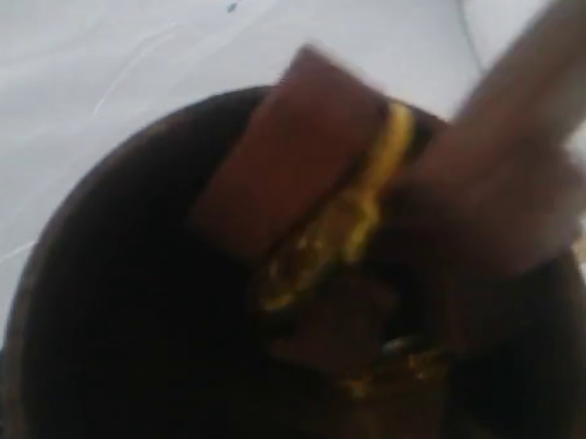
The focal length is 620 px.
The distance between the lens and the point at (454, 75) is six hundred two millimetres.
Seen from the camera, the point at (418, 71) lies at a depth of five hundred ninety-three millimetres.
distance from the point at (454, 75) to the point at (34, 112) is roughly three hundred eighty-eight millimetres
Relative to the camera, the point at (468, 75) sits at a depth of six hundred five millimetres.
